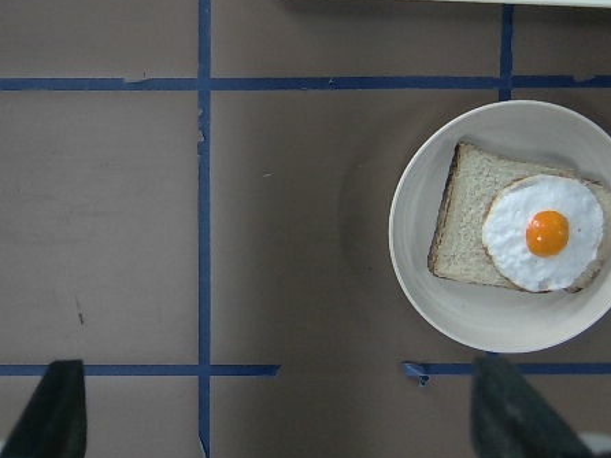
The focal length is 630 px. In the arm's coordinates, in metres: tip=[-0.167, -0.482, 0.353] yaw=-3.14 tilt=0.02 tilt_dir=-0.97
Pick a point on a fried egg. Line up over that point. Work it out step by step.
Fried egg: at (543, 224)
Going straight down, the gripper lands at: (242, 177)
Gap right in the picture: about 0.231 m
Gap up in the picture: about -0.034 m
Picture right, in the arm's axes = (cos(yaw), sin(yaw)) = (cos(-3.14), sin(-3.14)) = (-1.000, -0.002)
Picture up, in the arm's axes = (-sin(yaw), cos(yaw)) = (0.002, -1.000)
Move = gap right * picture right + gap up * picture up = 0.231 * (-1.000, -0.002) + (-0.034) * (0.002, -1.000) = (-0.231, 0.034) m
New position = tip + move = (-0.167, -0.482) + (-0.231, 0.034) = (-0.398, -0.448) m
Distance to move = sqrt((-0.231)^2 + 0.034^2) = 0.233 m
Lined up before moving (within 0.02 m)? 0.233 >= 0.02, so no
